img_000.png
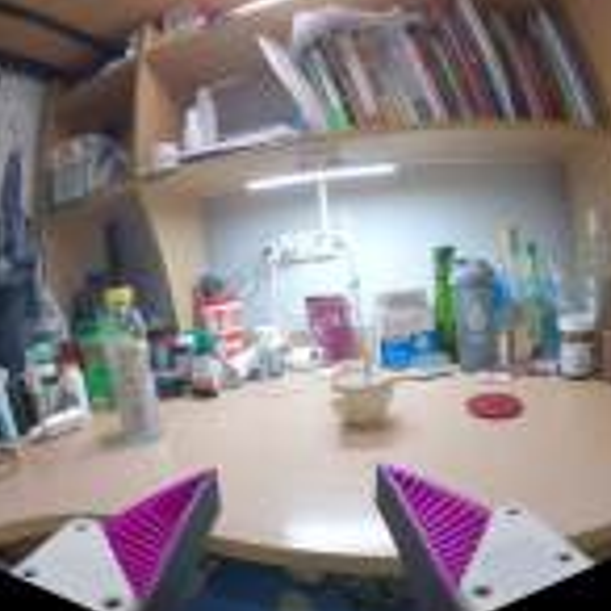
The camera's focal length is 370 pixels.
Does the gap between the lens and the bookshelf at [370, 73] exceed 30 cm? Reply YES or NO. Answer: YES
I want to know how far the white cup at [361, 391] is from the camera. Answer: 48 cm
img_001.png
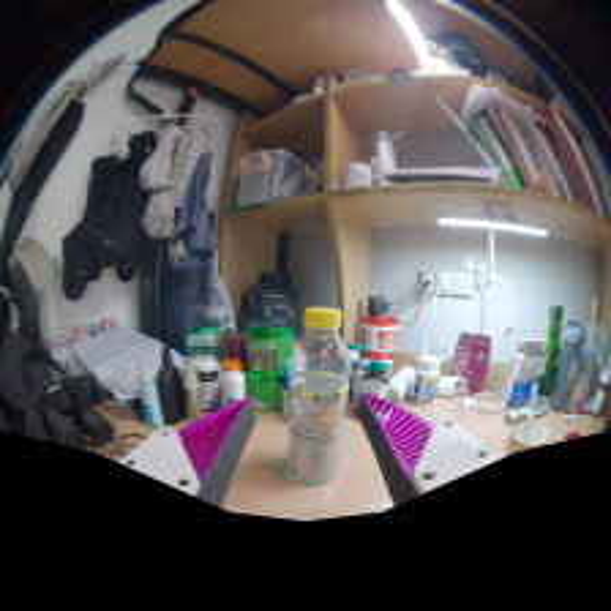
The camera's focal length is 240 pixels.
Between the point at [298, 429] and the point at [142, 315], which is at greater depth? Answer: The point at [142, 315]
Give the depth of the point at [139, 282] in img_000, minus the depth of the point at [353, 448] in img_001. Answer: 84 cm
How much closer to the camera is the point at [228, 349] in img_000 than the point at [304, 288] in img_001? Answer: 13 cm
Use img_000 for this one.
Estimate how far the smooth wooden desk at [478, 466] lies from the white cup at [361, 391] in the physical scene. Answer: 19 cm
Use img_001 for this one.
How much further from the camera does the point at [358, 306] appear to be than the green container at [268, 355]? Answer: 22 cm
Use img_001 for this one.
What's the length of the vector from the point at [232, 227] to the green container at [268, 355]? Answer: 49 cm
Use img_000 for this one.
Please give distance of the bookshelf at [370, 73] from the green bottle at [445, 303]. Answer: 51 cm
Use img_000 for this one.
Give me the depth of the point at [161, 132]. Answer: 78 cm
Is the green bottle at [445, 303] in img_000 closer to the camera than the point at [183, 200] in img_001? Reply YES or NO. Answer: NO
